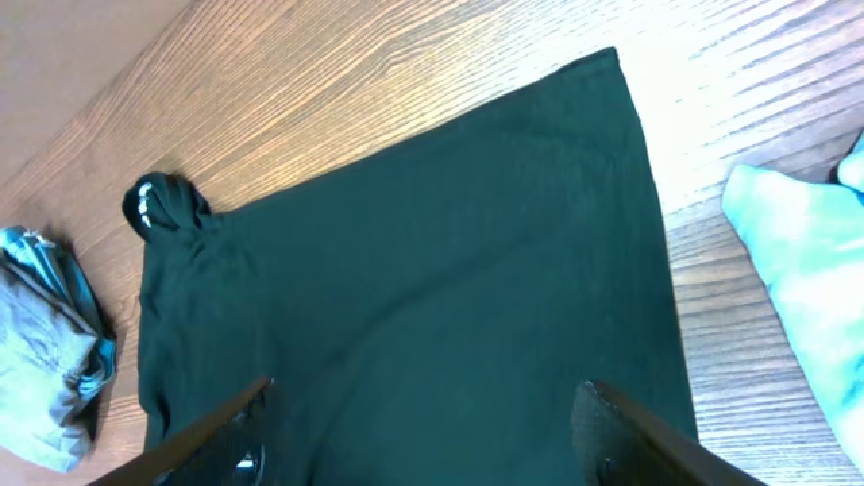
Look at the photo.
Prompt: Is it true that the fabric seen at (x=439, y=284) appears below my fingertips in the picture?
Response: No.

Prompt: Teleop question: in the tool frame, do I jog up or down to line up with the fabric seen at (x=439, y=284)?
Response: Move down.

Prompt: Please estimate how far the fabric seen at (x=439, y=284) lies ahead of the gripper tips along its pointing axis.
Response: Still 226 millimetres.

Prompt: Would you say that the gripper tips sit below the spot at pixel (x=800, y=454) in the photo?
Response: No.

